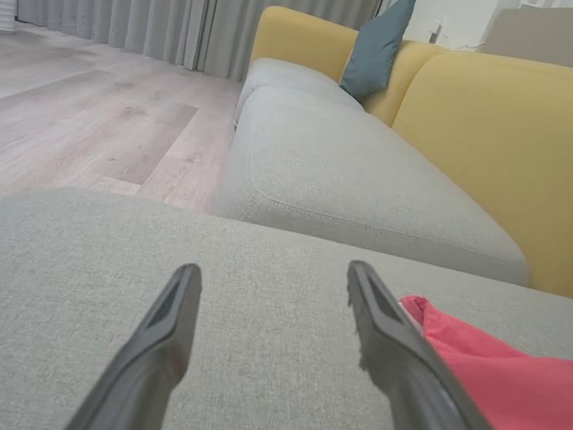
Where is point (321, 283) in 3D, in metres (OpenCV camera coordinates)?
(0.031, 0.062, 0.337)

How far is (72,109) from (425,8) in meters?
2.11

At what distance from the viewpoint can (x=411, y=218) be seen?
2.114 ft

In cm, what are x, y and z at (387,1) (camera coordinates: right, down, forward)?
(83.5, -177.8, 325.8)

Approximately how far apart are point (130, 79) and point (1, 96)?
100.3 cm

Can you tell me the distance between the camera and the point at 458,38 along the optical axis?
6.265ft

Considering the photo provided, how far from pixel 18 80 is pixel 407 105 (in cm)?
182.7

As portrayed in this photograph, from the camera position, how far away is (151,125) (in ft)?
5.82

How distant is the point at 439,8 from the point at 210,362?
252.1 centimetres

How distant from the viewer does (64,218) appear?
33.4 centimetres

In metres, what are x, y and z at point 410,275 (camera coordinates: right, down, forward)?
(0.134, 0.066, 0.411)

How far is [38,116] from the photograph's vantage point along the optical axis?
1.47m

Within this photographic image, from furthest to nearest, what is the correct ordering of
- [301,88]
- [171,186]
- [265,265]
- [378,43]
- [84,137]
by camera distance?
[378,43] → [301,88] → [84,137] → [171,186] → [265,265]

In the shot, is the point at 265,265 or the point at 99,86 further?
the point at 99,86

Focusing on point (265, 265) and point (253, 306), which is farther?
point (265, 265)

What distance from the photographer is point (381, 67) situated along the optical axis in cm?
175.3

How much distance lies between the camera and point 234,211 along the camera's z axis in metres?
0.62

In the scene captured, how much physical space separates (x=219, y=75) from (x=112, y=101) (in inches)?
70.78

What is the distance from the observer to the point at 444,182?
902 mm

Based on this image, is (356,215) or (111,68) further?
(111,68)

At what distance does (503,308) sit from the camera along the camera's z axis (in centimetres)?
39.4

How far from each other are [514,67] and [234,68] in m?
2.91

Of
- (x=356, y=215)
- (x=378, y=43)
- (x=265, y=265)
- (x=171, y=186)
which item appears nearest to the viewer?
(x=265, y=265)
